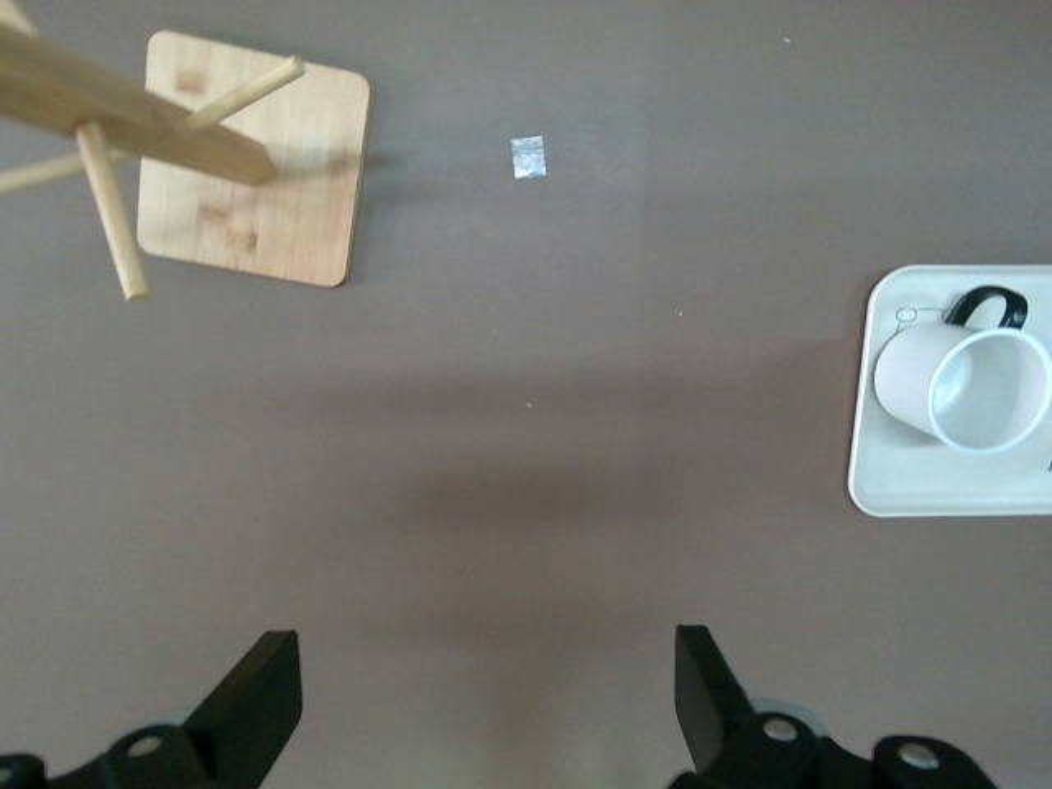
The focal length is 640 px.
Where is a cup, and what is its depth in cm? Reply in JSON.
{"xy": [973, 387], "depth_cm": 54.3}
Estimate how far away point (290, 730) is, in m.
0.14
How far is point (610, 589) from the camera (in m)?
0.57
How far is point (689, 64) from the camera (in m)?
0.48
